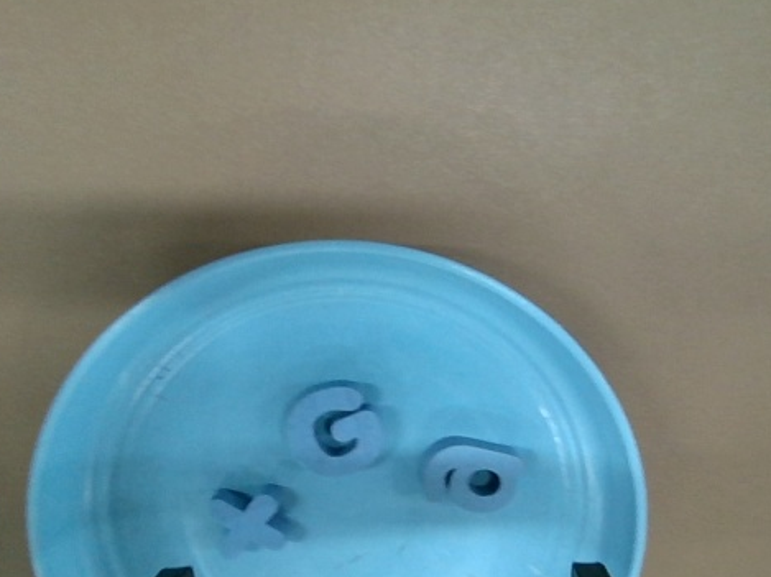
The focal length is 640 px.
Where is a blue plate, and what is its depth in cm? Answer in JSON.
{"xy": [145, 413], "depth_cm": 20.4}
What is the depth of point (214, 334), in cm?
20.0
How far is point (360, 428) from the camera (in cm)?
21.1
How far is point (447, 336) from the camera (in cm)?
20.4
